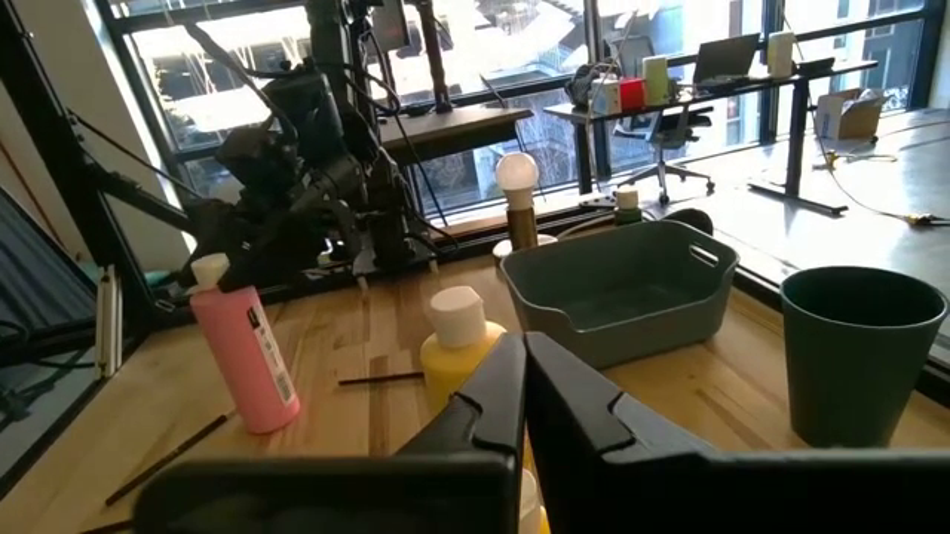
<question>Suppose someone insists the small yellow bottle near column 456, row 347 is not closer to the camera than the pink bottle near column 229, row 312. Are they wrong or right?</question>
<answer>Wrong</answer>
<question>Suppose someone rolled the pink bottle near column 229, row 312 directly at the small yellow bottle near column 456, row 347. Would it head toward the right or left of the photo?</question>
<answer>Right</answer>
<question>Working rightmost-first in the camera view, which should be grasped before the other, the small yellow bottle near column 456, row 347 or the pink bottle near column 229, row 312?</question>
<answer>The small yellow bottle</answer>
<question>Starting at the camera, which would the arm touch after the longer straight move, the pink bottle near column 229, row 312 or the small yellow bottle near column 456, row 347?</question>
<answer>The pink bottle</answer>
